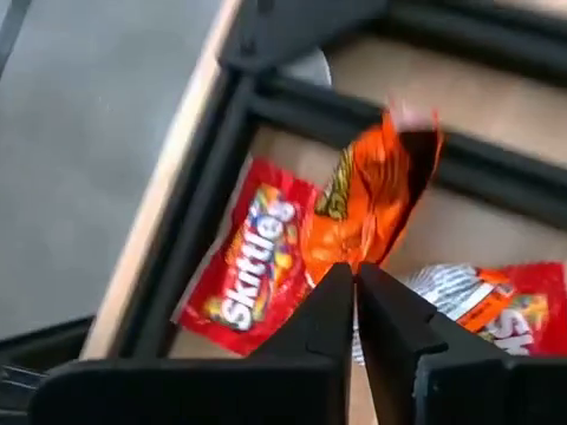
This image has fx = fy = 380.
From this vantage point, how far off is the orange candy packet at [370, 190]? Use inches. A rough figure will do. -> 5 in.
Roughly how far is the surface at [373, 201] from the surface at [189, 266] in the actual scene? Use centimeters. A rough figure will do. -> 9 cm or so.
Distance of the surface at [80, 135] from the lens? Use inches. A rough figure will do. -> Roughly 51 in.
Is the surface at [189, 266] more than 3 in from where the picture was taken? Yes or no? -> Yes
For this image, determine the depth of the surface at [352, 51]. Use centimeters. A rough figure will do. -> Roughly 17 cm from the viewpoint.
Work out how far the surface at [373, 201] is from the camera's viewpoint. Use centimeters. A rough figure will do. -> About 13 cm.
